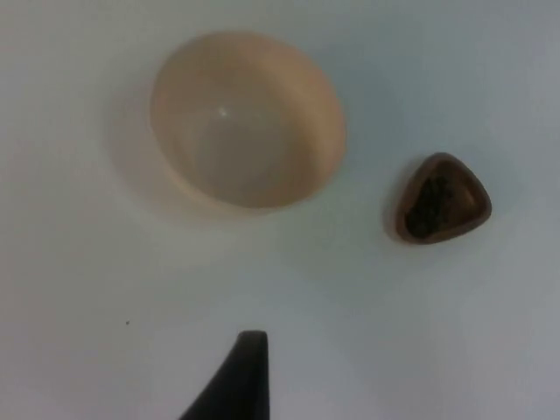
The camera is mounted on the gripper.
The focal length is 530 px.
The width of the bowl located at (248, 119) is 16 centimeters.
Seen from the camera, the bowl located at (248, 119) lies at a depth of 47 centimeters.
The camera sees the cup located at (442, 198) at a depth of 48 centimeters.
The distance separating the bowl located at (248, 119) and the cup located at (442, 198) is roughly 18 centimeters.
